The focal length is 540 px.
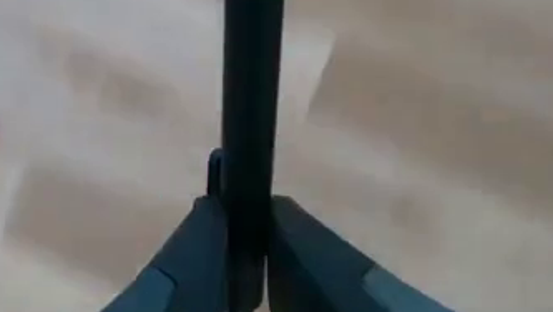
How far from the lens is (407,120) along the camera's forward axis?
0.729 feet

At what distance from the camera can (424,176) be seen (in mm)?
221

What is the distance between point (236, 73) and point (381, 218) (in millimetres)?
143

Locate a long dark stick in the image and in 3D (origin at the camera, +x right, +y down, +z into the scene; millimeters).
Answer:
(256, 29), at (-3, -21, 86)

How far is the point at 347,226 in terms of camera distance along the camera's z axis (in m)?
0.220

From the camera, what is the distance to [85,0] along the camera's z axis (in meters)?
0.228

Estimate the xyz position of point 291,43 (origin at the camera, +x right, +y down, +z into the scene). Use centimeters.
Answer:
(0.6, -4.7, 22.5)

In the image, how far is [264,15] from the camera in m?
0.086

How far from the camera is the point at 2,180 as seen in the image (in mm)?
224

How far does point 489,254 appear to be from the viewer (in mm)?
219

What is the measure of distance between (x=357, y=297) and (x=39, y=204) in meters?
0.192

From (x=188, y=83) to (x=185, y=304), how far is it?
0.170 meters

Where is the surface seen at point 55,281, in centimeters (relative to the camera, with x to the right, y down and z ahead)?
(-9.4, 5.4, 22.1)

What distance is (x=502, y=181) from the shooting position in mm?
220

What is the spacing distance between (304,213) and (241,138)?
0.69 inches
